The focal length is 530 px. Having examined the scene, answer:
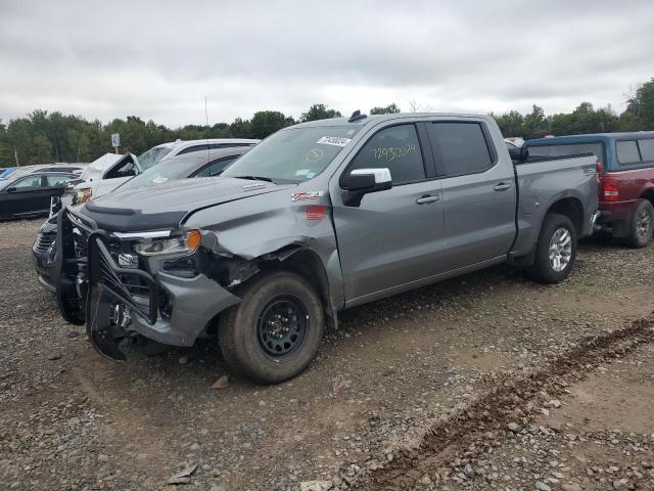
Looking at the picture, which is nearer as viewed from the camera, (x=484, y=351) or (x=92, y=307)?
(x=92, y=307)

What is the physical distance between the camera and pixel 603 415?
3.31 meters

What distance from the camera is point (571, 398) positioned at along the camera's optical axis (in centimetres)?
354

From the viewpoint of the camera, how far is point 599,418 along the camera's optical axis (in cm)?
328

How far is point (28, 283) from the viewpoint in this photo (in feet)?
23.1

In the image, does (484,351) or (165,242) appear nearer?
(165,242)

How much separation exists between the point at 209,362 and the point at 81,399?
944 millimetres

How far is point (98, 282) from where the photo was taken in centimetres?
357

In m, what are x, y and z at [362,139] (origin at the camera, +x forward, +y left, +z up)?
(4.33, -0.29, 0.86)

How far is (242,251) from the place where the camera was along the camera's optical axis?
11.3 feet

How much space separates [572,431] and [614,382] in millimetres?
831

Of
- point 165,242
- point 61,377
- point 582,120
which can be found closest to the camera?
point 165,242

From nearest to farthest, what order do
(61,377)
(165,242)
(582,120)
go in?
(165,242), (61,377), (582,120)

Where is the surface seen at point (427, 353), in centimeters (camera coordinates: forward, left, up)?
(430, -81, -87)

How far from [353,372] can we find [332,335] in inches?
29.9

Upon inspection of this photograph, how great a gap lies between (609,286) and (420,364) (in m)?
3.13

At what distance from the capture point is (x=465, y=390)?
145 inches

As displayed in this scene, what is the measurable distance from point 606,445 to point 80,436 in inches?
123

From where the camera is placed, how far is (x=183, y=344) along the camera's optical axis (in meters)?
3.38

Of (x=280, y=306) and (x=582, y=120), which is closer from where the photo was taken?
(x=280, y=306)

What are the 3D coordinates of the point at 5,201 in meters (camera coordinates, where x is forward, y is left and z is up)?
(14.10, 8.53, 1.18)

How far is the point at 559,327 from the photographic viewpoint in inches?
188

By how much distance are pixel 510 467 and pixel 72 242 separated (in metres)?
3.40
